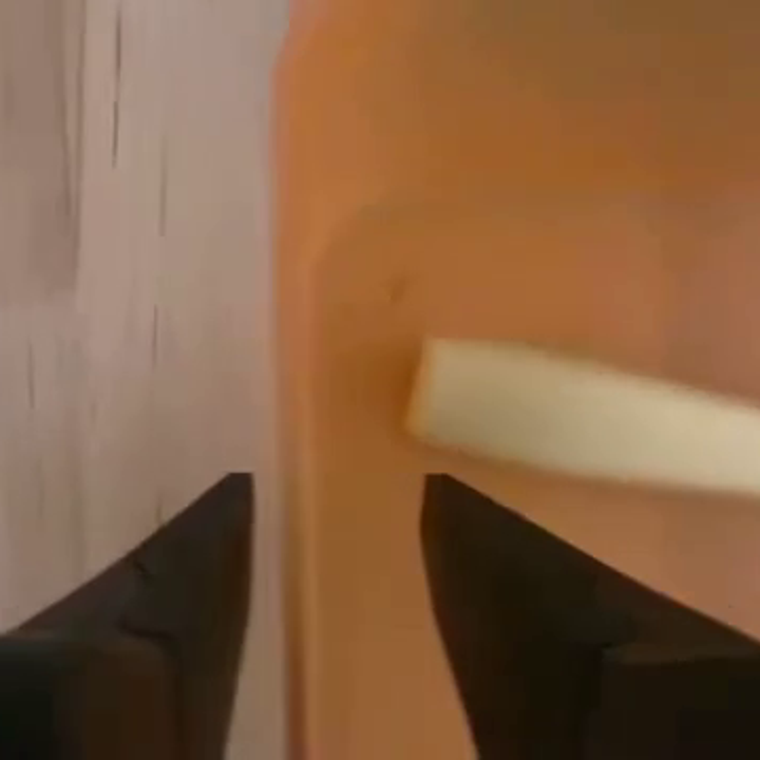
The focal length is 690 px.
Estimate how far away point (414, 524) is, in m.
0.12
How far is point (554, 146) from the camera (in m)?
0.12
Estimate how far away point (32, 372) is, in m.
0.12
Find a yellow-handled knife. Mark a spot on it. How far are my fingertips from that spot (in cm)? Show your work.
Where the fingertips would meet: pixel (349, 500), depth ~ 10.9 cm
Yellow-handled knife: pixel (670, 448), depth ~ 12.0 cm
Forward = object depth - fingertip depth = 12.0 - 10.9 = 1.1 cm
Right of the fingertips ~ 5.8 cm
Down from the fingertips ~ -0.7 cm
Total distance = sqrt(forward**2 + right**2 + down**2) = sqrt(1.1**2 + 5.8**2 + (-0.7)**2) = 5.9 cm
